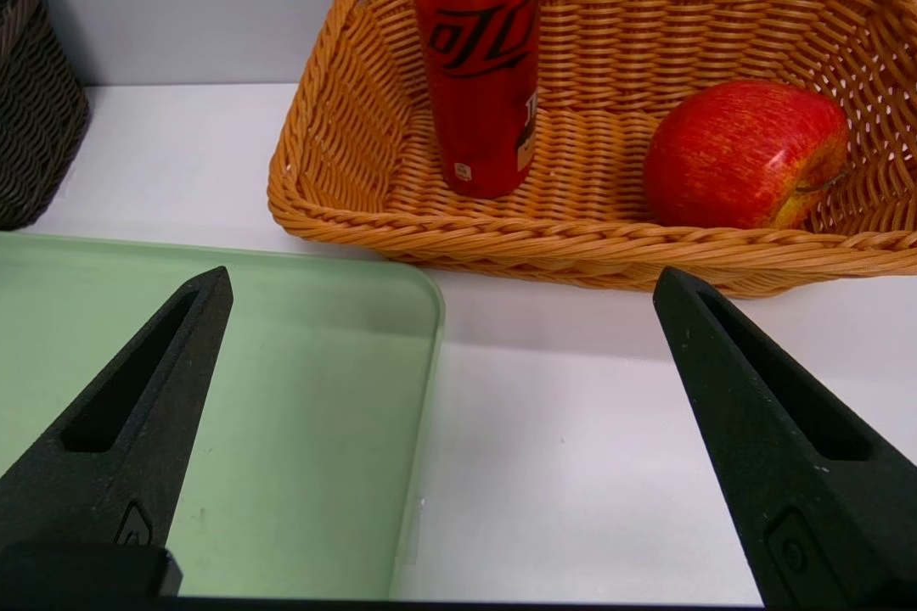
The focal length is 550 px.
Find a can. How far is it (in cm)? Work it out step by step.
Location: (482, 102)
Opposite edges: (430, 99), (537, 99)
Apparent size = 537 - 430 = 107 px
Actual size ~ 5.7 cm
Depth = focal length * actual size / apparent size = 550 * 5.7 / 107 = 29.3 cm
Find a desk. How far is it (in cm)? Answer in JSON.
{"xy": [567, 442], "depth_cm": 27.3}
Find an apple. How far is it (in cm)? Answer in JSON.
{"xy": [741, 157], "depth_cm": 24.3}
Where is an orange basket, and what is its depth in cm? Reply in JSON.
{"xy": [355, 170], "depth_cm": 32.7}
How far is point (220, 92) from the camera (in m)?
0.450
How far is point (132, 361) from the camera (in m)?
0.088
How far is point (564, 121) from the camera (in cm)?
36.2
